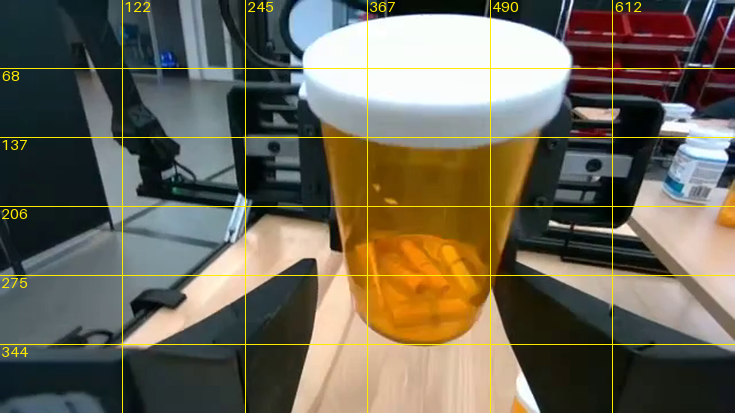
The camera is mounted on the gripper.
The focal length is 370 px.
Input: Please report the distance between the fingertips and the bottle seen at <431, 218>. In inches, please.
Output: 1.7 inches
